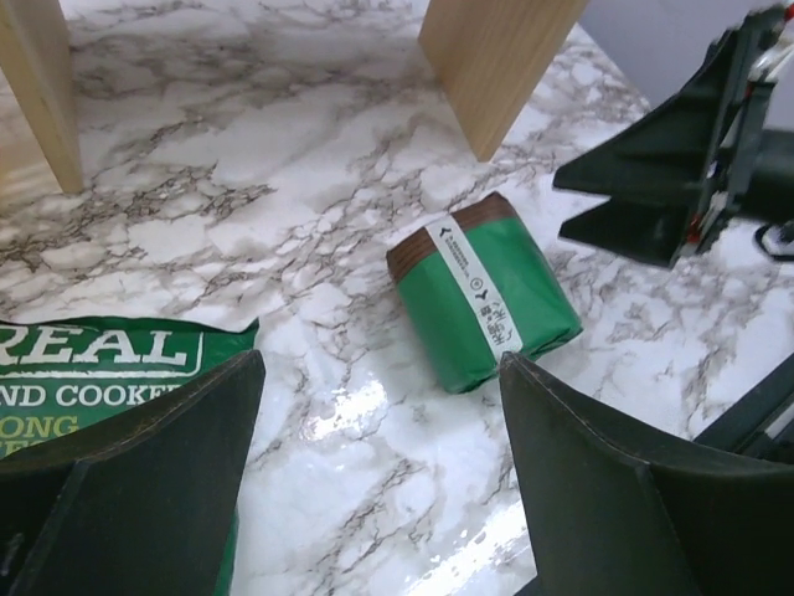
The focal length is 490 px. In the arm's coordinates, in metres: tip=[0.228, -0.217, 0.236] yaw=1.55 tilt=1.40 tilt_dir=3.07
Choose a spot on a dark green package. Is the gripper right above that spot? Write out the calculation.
Dark green package: at (480, 292)
Spot straight below the gripper: (303, 484)
Offset right in the image: about 0.092 m
Offset up in the image: about 0.105 m
Image right, in the arm's axes = (cos(yaw), sin(yaw)) = (cos(1.55), sin(1.55)) = (0.021, 1.000)
Image up, in the arm's axes = (-sin(yaw), cos(yaw)) = (-1.000, 0.021)
Move = offset right * image right + offset up * image up = 0.092 * (0.021, 1.000) + 0.105 * (-1.000, 0.021) = (-0.103, 0.094) m
New position = tip + move = (0.228, -0.217) + (-0.103, 0.094) = (0.125, -0.123) m
Length of the move = sqrt((-0.103)^2 + 0.094^2) = 0.139 m
Lined up (within 0.02 m)? 0.139 >= 0.02, so no
